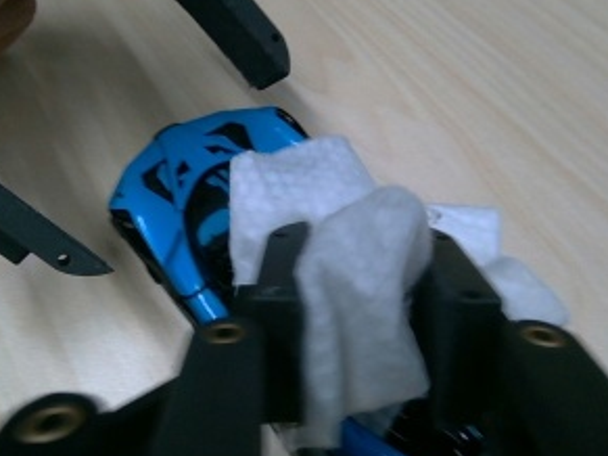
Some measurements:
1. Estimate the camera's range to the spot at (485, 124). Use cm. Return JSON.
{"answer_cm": 18.3}
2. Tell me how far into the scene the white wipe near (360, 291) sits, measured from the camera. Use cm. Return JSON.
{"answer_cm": 7.5}
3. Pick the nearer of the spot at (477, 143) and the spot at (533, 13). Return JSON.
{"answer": "spot at (477, 143)"}
